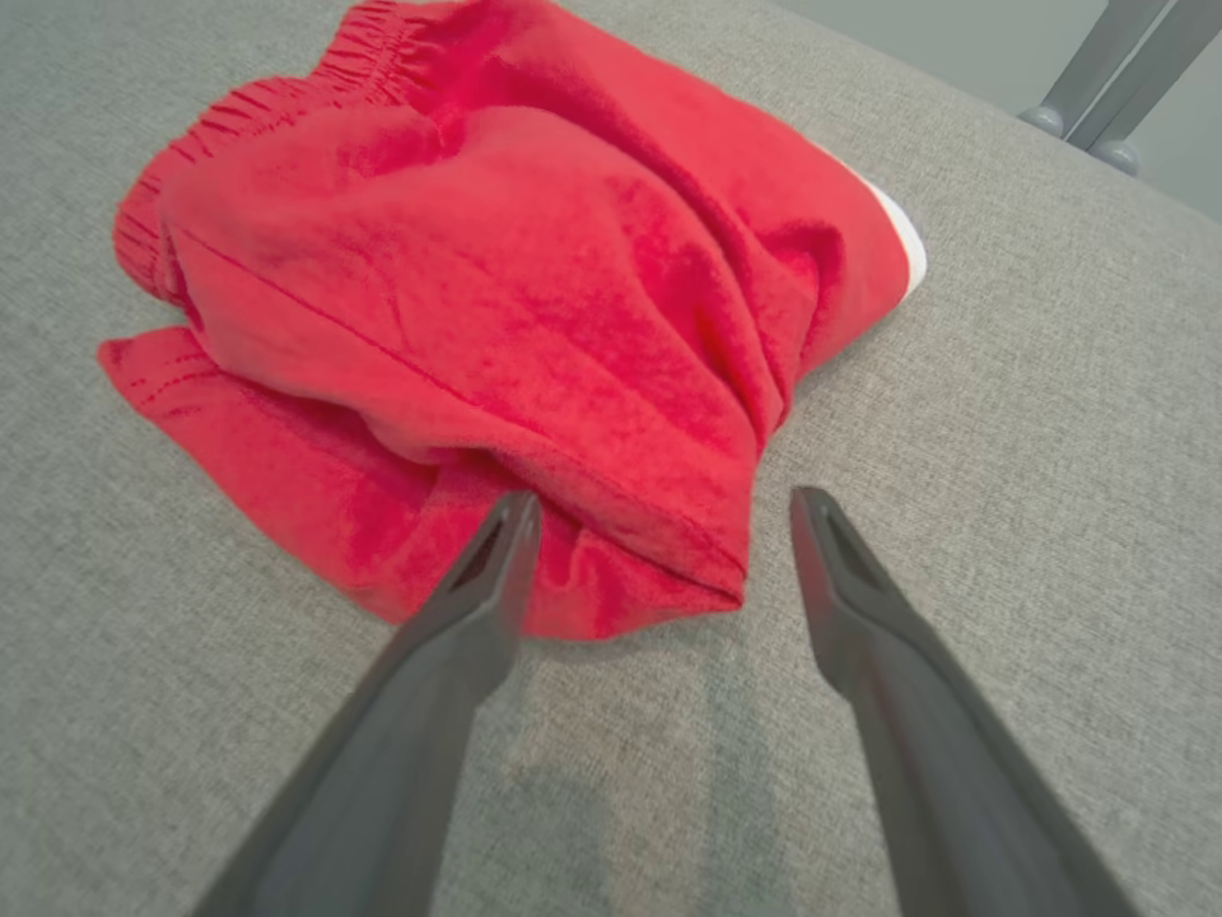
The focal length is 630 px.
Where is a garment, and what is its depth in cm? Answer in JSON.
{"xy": [513, 259], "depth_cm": 10.9}
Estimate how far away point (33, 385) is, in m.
0.159
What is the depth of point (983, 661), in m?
0.151
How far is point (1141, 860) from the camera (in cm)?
13.7
